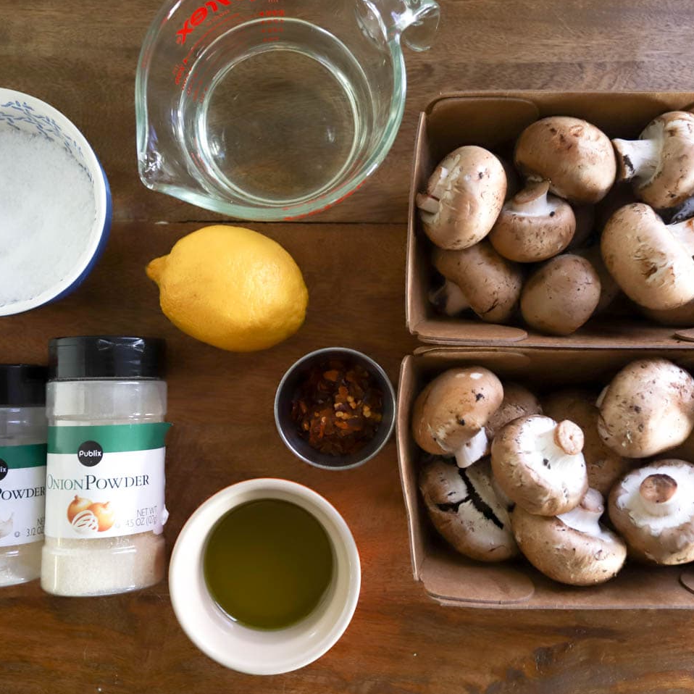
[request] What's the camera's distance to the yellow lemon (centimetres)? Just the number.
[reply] 33.0
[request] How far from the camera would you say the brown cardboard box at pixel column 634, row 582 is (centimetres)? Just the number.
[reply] 33.2
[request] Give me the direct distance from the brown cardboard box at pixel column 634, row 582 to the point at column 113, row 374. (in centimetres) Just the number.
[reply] 24.2
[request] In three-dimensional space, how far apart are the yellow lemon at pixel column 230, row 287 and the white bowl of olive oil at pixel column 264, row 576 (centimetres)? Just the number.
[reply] 13.9
